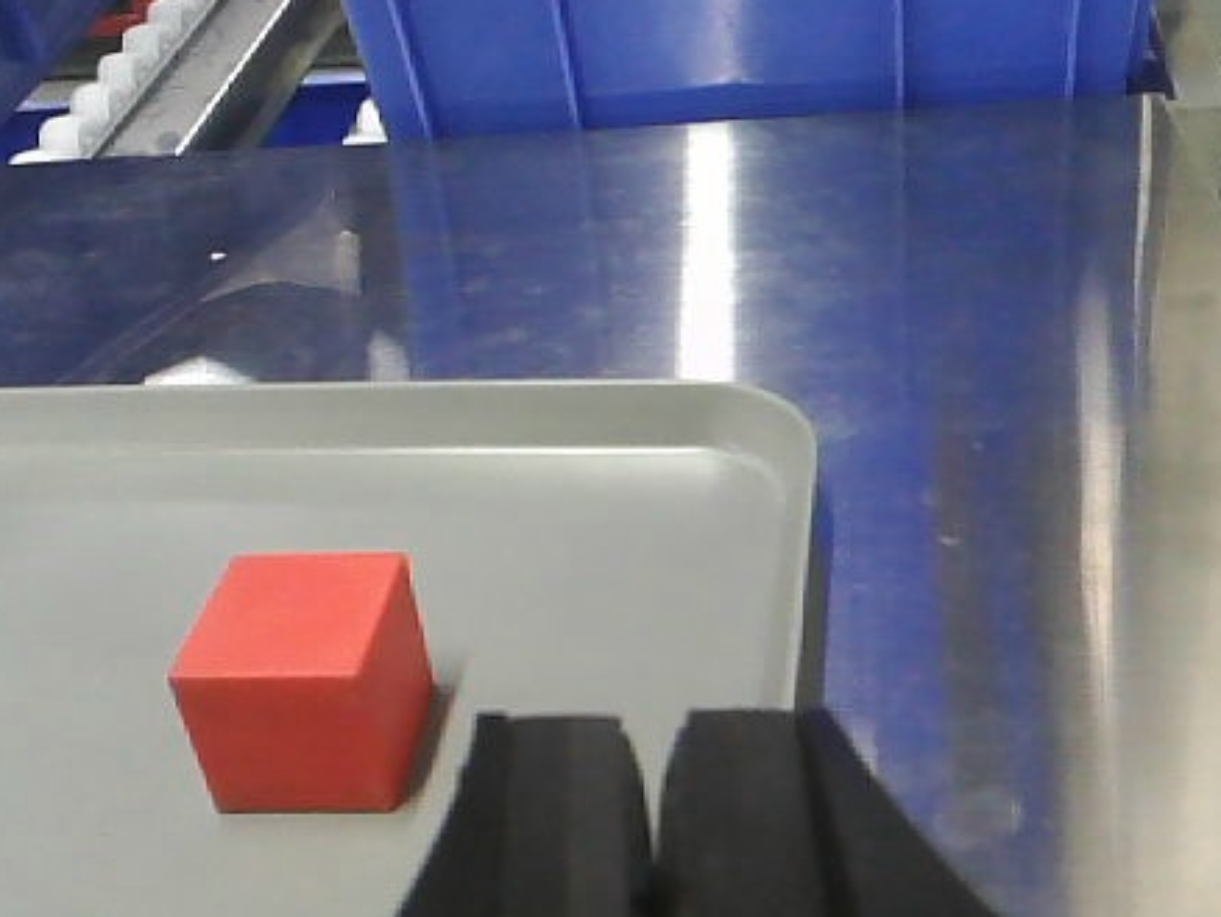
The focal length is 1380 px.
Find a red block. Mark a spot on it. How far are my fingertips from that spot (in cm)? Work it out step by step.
Where the fingertips would meet: pixel (655, 773), depth ≈ 12.0 cm
Red block: pixel (302, 687), depth ≈ 24.6 cm
Forward = object depth − fingertip depth = 24.6 − 12.0 = 12.6 cm
Right of the fingertips ≈ -6.3 cm
Down from the fingertips ≈ 1.6 cm
Straight-line distance = √(forward² + right² + down²) = √(12.6² + (-6.3)² + 1.6²) = 14.2 cm
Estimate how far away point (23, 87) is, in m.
0.753
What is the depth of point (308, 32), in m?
0.757
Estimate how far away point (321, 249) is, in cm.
51.0
